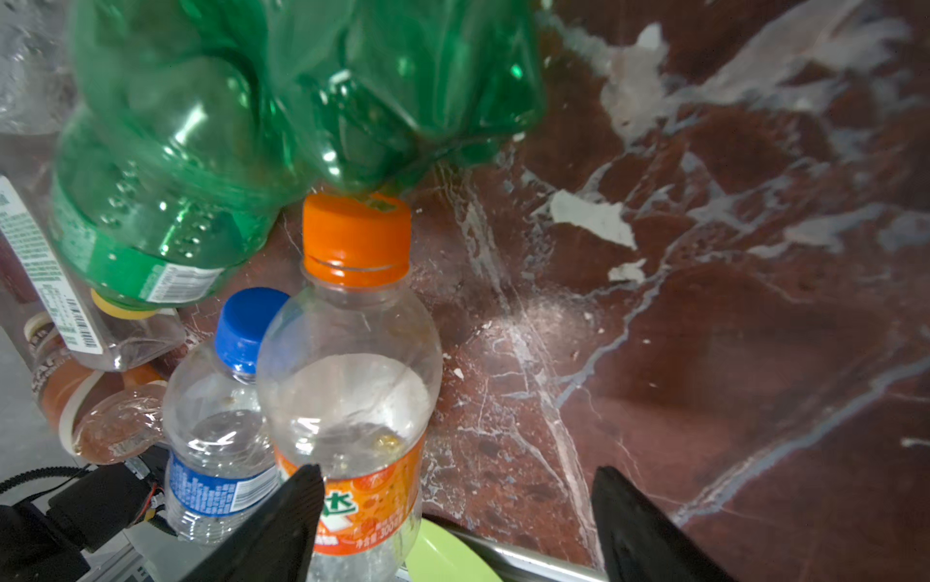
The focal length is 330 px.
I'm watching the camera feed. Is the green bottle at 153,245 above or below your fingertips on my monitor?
In the photo, the green bottle at 153,245 is above the fingertips.

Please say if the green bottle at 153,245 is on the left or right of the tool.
Left!

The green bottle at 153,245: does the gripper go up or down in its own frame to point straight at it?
Move up.

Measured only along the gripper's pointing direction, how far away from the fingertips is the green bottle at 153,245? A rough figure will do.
Looks like 4 centimetres.

